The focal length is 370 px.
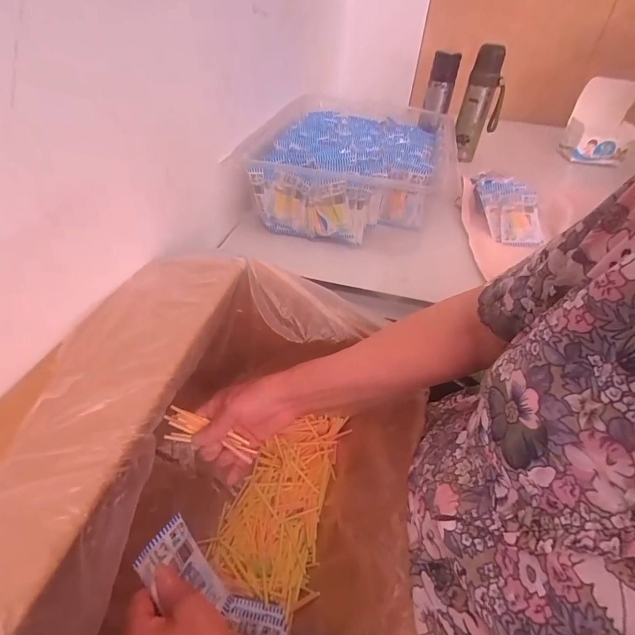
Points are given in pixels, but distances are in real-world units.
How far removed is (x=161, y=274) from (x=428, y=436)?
0.33 meters

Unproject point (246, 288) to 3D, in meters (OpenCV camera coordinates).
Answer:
(-0.083, -0.034, 0.435)

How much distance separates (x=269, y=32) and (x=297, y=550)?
1.23m

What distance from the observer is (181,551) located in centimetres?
36.3

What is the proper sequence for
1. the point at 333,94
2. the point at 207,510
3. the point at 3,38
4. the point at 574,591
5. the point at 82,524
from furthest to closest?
the point at 333,94
the point at 207,510
the point at 3,38
the point at 82,524
the point at 574,591

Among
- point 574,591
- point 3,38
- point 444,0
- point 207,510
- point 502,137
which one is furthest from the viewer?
point 502,137

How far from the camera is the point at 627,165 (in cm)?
99.7

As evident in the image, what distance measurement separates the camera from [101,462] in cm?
23.8

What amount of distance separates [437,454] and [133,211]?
20.96 inches

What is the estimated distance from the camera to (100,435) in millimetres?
251

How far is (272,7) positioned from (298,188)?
671 millimetres

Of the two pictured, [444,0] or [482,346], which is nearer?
[482,346]

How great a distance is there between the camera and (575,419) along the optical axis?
204 millimetres

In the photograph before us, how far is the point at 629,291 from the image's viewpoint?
19.0 cm

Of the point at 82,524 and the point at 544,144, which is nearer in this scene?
the point at 82,524

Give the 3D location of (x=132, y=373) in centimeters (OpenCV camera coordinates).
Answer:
(-14.5, 4.4, 29.2)

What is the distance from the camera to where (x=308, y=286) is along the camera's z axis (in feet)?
1.44

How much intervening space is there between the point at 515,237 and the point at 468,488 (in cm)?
53.5

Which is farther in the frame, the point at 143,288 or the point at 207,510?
the point at 207,510

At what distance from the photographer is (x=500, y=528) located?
223mm

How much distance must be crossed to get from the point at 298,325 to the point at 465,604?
0.915 ft

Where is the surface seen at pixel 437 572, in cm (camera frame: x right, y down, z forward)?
(8.8, 18.8, 27.4)

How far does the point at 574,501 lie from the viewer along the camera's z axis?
0.628ft
